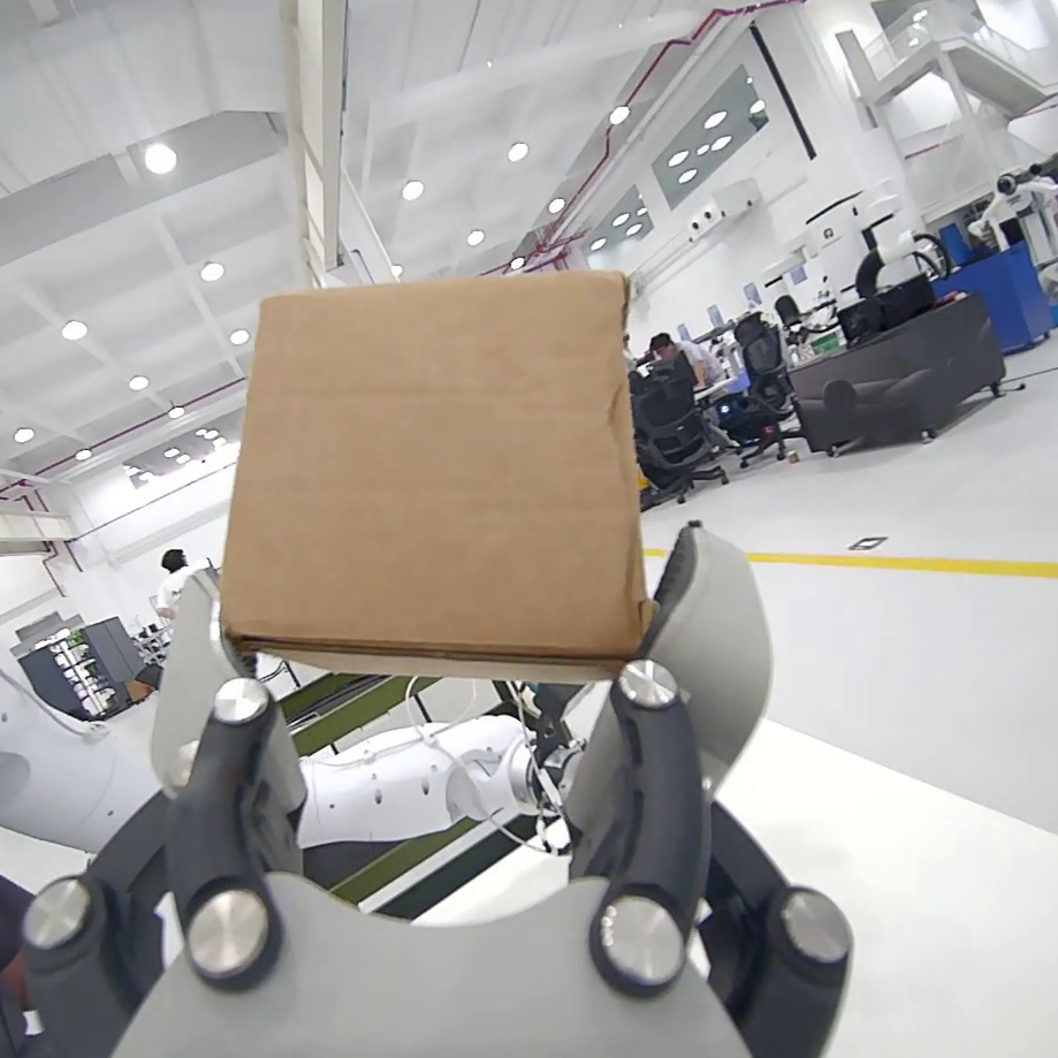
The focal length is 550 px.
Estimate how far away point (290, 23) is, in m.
3.116
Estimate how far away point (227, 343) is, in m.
5.768
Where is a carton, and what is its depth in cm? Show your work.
Pixel: (428, 469)
Edge pixels: (235, 476), (637, 476)
Span in the image = 637 − 235 = 402 px
Physical span ≈ 7.9 cm
Depth = focal length × physical span / span in the image = 550 × 7.9 / 402 = 10.8 cm
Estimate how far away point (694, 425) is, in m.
3.953
